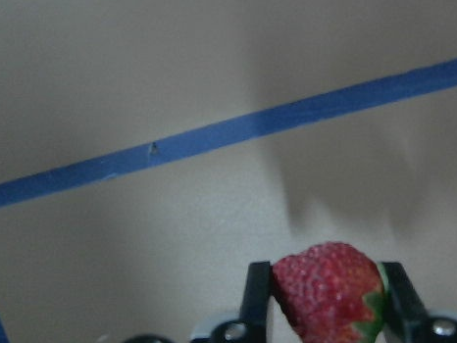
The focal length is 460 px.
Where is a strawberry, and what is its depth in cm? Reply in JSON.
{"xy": [327, 286], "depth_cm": 12.9}
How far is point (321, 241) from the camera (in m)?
0.183
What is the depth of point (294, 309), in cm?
13.3
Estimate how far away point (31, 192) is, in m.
0.192
